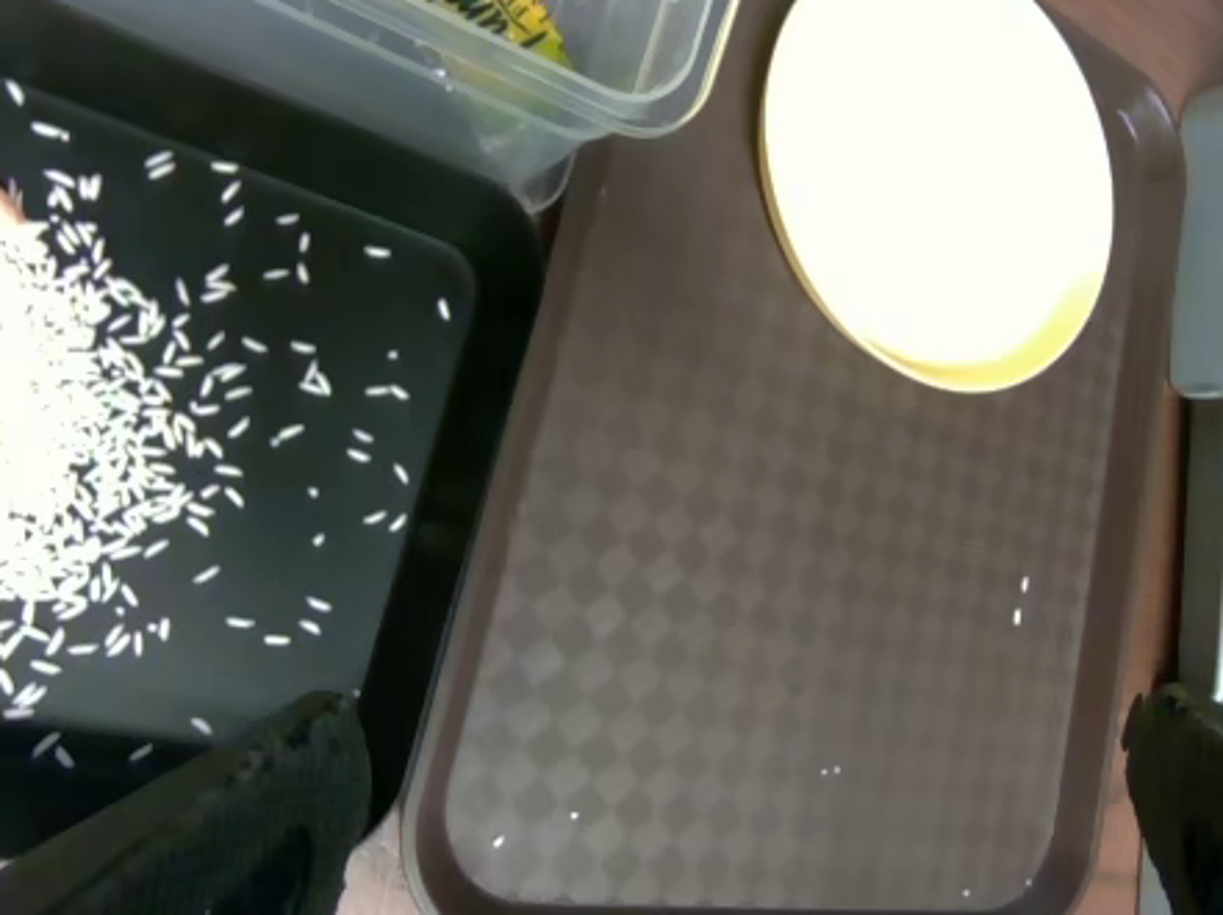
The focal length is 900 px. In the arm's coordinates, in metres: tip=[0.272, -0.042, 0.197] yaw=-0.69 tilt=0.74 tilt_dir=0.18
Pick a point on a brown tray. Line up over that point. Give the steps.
Brown tray: at (755, 719)
Going straight down, the gripper lands at: (394, 579)
Gap right in the image ≈ 0.128 m
Gap up in the image ≈ -0.056 m
Image right, in the arm's axes = (cos(yaw), sin(yaw)) = (cos(-0.69), sin(-0.69)) = (0.771, -0.637)
Image up, in the arm's axes = (-sin(yaw), cos(yaw)) = (0.637, 0.771)
Move = gap right · image right + gap up · image up = 0.128 · (0.771, -0.637) + (-0.056) · (0.637, 0.771) = (0.063, -0.125) m
Goal = tip + move = (0.272, -0.042) + (0.063, -0.125) = (0.335, -0.167) m
Length of the move = √(0.063² + (-0.125)²) = 0.140 m
Lined up to begin with (within 0.02 m)? 0.140 ≥ 0.02, so no
